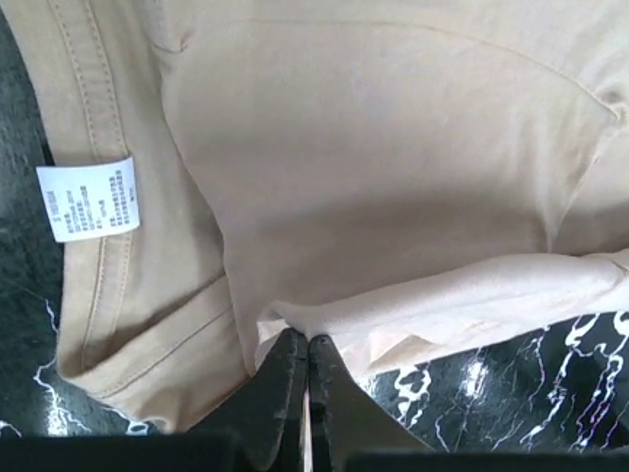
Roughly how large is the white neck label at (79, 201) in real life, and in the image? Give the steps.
True size ≈ 3.0 cm
Endpoints: (46, 205), (136, 195)
Apparent size = √((136 − 46)² + (205 − 195)²) = 91 px
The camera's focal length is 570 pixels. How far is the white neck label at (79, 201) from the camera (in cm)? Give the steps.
Depth = focal length × true size ÷ apparent size = 570 × 3.0 ÷ 91 = 18.8 cm
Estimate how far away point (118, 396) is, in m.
0.254
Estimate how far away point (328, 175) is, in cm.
23.8
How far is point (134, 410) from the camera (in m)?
0.262
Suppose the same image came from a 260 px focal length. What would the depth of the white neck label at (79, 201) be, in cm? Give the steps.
Depth = focal length × true size ÷ apparent size = 260 × 3.0 ÷ 91 = 8.6 cm
